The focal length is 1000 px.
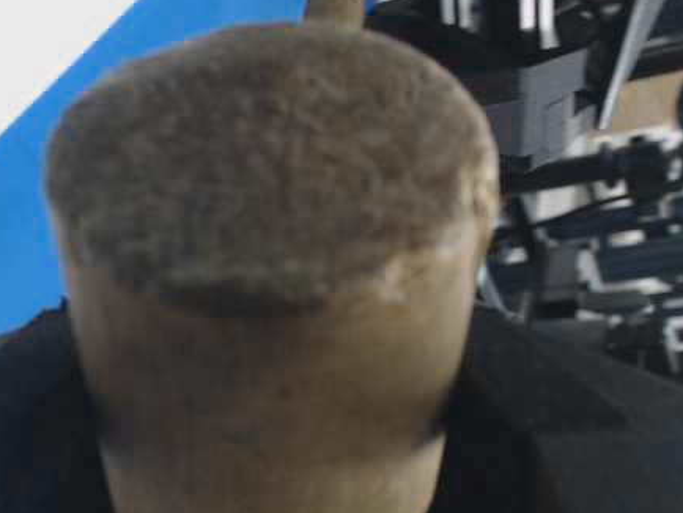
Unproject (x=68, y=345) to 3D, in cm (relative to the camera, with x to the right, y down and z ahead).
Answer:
(-3.3, 1.1, 12.1)

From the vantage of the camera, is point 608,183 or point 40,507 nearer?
point 40,507

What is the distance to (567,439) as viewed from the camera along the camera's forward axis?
9.4 cm

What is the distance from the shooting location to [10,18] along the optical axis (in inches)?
15.71

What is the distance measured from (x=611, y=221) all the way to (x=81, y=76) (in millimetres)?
491

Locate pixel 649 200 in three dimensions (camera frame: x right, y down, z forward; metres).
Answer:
(0.231, -0.042, 0.771)

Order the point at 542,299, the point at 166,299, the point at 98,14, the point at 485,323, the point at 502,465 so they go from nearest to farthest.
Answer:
the point at 166,299, the point at 502,465, the point at 485,323, the point at 98,14, the point at 542,299

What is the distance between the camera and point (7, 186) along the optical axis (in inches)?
15.14

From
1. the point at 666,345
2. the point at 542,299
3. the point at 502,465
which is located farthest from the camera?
the point at 542,299

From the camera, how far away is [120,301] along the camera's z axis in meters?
0.081

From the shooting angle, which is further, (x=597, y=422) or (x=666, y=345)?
(x=666, y=345)

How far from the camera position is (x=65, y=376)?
114mm

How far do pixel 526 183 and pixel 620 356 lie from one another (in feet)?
0.511

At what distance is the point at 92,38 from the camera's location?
17.53 inches

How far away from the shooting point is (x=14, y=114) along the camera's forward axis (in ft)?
1.288

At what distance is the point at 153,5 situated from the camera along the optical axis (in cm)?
49.5

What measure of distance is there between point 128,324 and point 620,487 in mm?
45

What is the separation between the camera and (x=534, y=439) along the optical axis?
0.098 metres

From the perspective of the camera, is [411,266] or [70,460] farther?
[70,460]

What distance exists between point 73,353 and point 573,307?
2.590 ft

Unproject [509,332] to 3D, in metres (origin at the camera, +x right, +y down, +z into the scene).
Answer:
(0.021, 0.010, 0.128)

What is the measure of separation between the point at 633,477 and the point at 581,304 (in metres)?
0.801

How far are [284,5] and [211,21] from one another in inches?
3.69
